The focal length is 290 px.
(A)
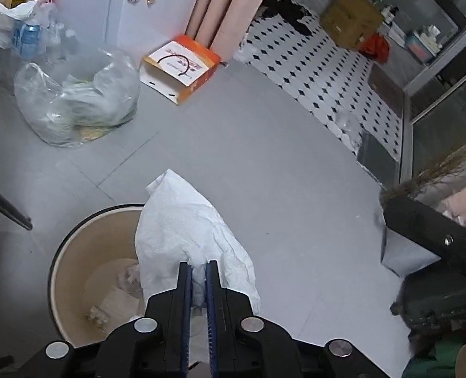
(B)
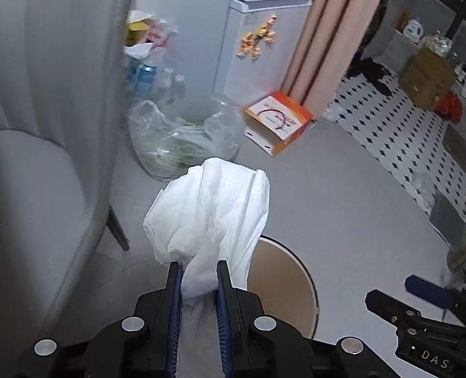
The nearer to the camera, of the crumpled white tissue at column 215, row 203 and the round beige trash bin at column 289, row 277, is the crumpled white tissue.
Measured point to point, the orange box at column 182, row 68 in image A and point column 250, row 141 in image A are 38.0 cm apart.
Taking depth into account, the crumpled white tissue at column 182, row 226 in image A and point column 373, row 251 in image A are 122.6 cm apart.
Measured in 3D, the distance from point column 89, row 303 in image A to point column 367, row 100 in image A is 191.0 cm.
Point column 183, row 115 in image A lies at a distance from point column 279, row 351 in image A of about 101.3 cm.
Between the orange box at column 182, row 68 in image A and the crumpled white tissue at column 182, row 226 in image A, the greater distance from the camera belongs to the orange box.
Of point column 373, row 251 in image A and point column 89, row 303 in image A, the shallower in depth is point column 89, row 303 in image A.
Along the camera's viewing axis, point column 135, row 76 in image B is 82.6 cm out.
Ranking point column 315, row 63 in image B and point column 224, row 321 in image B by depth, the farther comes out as point column 315, row 63 in image B.
